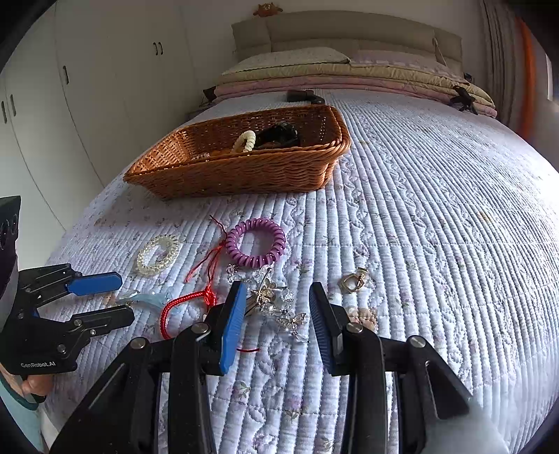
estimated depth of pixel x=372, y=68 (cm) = 77.2
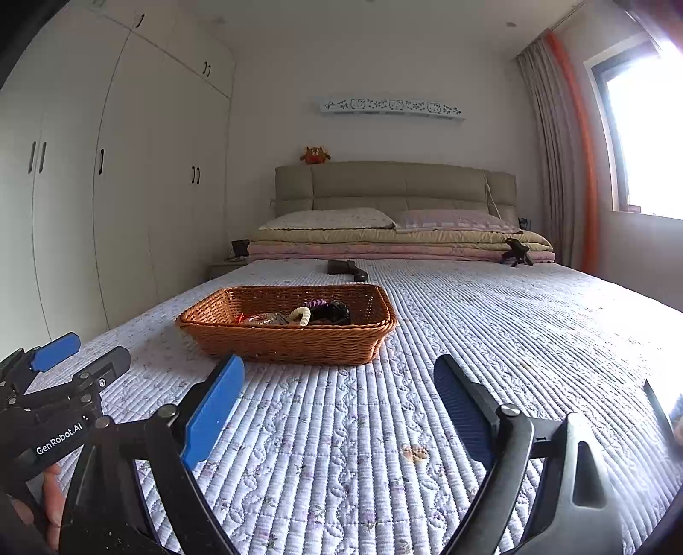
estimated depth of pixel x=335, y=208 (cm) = 175.3
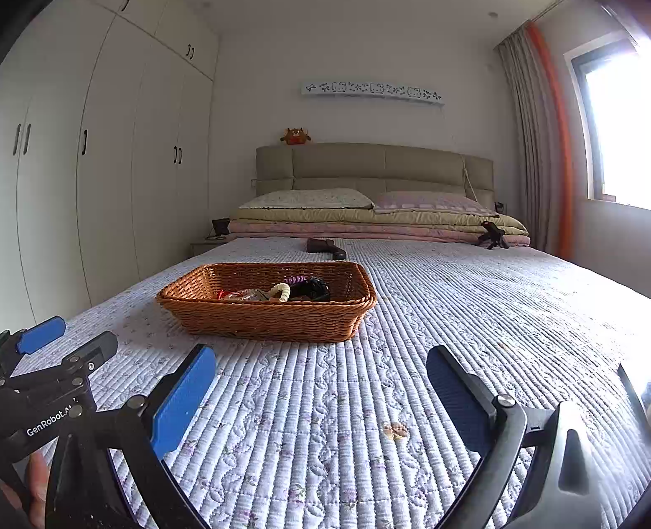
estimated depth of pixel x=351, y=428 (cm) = 17.4
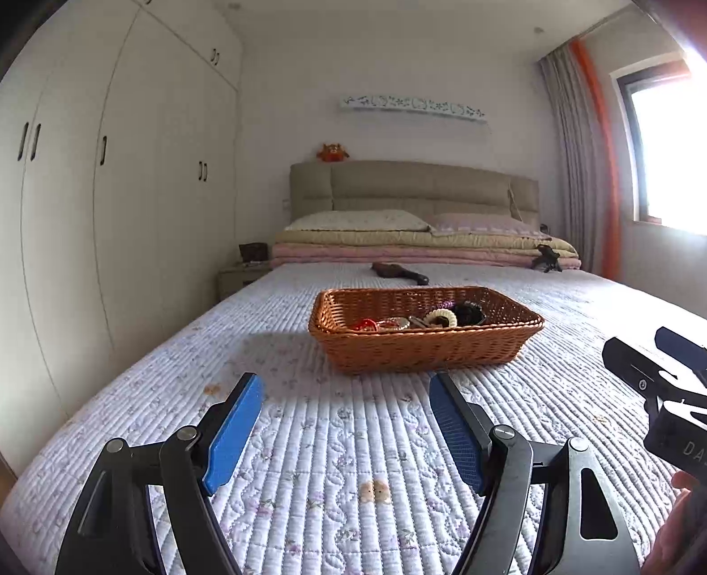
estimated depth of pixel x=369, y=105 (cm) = 170.3
